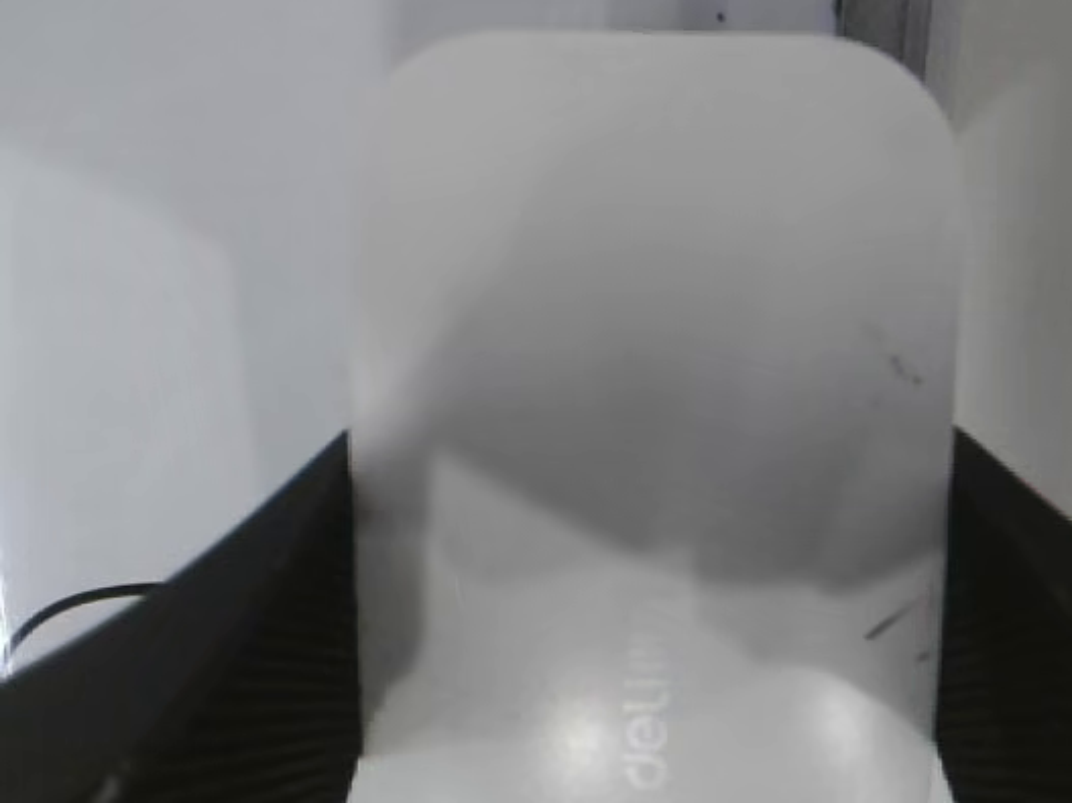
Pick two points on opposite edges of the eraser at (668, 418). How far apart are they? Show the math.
True size ≈ 6.0 cm
Opposite edges: (353, 416), (951, 420)
Size in the image = √((951 − 353)² + (420 − 416)²) = 598 px
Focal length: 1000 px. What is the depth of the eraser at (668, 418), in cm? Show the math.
Depth = focal length × true size ÷ size in the image = 1000 × 6.0 ÷ 598 = 10.0 cm
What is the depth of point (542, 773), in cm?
10.1
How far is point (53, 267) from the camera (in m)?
0.168
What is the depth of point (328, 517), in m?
0.096
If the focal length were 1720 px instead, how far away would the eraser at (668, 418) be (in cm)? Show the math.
Depth = focal length × true size ÷ size in the image = 1720 × 6.0 ÷ 598 = 17.3 cm
